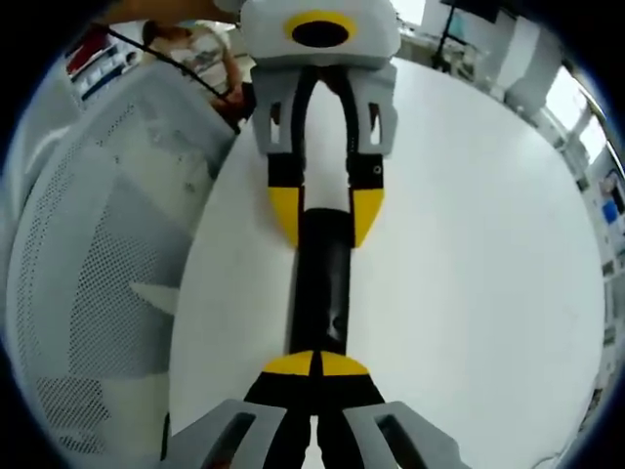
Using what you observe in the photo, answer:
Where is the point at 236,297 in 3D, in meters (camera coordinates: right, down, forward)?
(-0.060, 0.035, 0.149)

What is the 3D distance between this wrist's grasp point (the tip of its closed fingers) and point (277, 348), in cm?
4.2

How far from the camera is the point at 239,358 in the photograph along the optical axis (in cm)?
13.3

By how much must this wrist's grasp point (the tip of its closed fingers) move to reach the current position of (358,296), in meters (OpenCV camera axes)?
(0.022, -0.022, 0.022)

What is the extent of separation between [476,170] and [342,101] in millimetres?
215

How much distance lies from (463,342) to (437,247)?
9.0cm

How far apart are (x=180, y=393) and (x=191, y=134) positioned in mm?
258

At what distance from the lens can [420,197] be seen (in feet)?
0.587

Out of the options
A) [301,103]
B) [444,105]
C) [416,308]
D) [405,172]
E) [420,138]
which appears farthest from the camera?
[444,105]

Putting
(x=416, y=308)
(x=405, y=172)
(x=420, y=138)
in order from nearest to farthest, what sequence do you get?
(x=416, y=308)
(x=405, y=172)
(x=420, y=138)

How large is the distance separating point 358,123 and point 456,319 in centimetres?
16.9

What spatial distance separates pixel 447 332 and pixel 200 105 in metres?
0.332

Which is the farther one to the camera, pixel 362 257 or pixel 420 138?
pixel 420 138

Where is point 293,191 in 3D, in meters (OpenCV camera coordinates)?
(-0.014, -0.041, 0.136)

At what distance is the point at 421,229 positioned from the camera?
16.7 centimetres

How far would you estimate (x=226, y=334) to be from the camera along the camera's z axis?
0.456 ft

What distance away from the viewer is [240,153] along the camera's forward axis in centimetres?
20.0

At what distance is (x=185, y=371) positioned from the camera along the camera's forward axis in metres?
0.126

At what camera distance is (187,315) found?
5.62 inches

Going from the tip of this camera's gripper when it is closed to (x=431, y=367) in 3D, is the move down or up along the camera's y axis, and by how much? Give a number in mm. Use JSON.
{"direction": "down", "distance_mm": 38}

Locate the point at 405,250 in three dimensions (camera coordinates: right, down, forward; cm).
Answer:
(7.6, -0.1, 16.1)

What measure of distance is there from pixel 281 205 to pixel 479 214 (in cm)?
21.1

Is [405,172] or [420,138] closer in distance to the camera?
[405,172]

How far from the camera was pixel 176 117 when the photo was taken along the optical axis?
0.145 meters

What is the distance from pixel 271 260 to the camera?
0.159m

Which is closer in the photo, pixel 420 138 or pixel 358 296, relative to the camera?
pixel 358 296

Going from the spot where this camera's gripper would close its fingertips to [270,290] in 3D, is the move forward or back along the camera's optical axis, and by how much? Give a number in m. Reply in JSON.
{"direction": "forward", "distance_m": 0.023}
